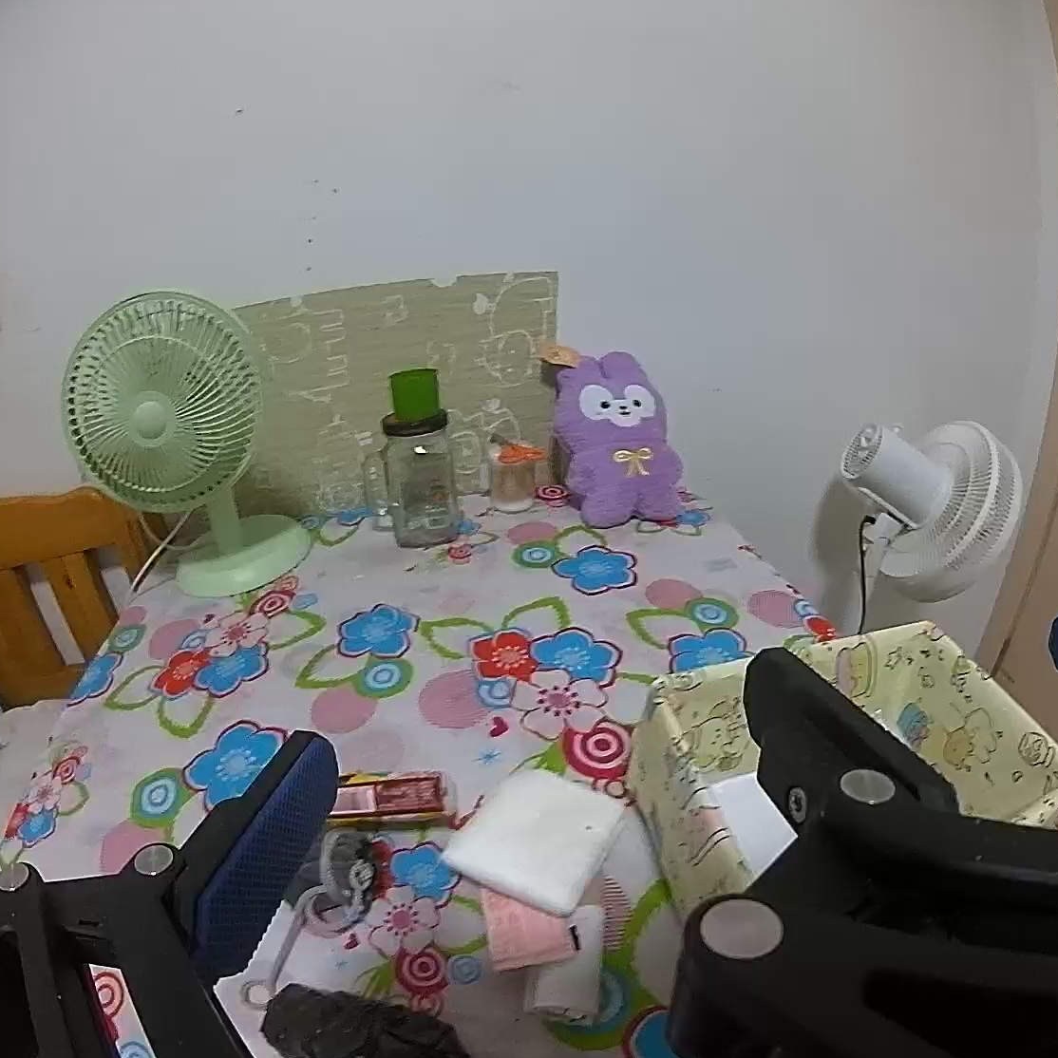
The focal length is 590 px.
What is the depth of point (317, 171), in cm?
51.6
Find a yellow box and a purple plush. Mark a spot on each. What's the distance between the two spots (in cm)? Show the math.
Yellow box: pixel (926, 692), depth ≈ 31.6 cm
Purple plush: pixel (609, 409), depth ≈ 65.9 cm
Difference in the image plane ≈ 32.0 cm
Depth difference = 65.9 - 31.6 = 34.3 cm
Total distance = √(difference in the image plane² + depth difference²) = √(32.0² + 34.3²) = 46.9 cm
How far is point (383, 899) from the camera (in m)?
0.272
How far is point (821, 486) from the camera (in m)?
0.908
